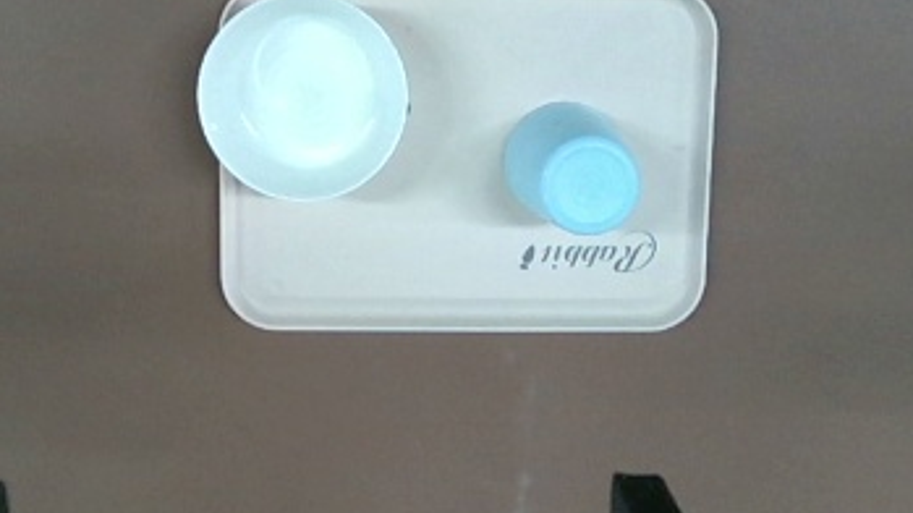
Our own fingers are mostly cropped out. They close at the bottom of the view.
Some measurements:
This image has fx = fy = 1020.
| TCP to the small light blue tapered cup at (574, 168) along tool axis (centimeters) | 38.9 |
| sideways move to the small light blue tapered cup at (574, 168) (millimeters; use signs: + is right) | 115 |
